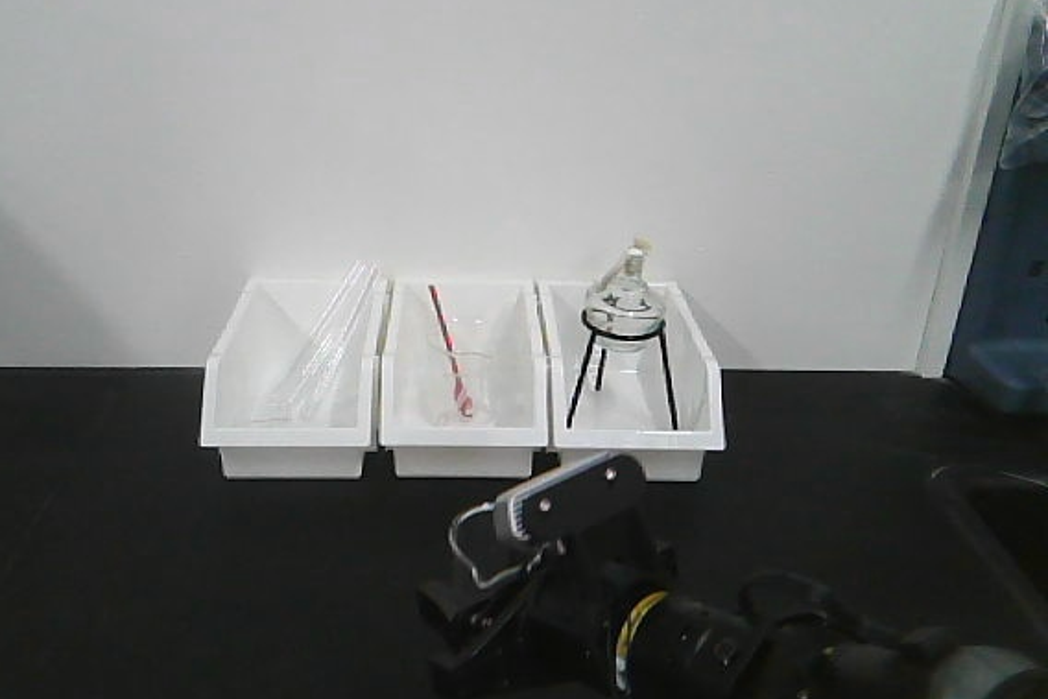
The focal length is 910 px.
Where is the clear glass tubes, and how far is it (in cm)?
(331, 347), 100.3 cm
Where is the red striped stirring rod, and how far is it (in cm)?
(465, 402), 96.0 cm
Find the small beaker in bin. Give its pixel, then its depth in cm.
(443, 406), 96.9 cm
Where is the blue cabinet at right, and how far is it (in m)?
(999, 347), 0.999 m
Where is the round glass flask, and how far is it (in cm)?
(620, 305), 89.8 cm
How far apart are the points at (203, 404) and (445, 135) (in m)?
0.364
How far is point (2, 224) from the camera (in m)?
0.993
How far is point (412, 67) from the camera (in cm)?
91.6
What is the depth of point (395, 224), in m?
0.985
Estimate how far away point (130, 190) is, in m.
0.971
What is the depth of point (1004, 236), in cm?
94.6
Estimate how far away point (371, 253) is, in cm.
100.0
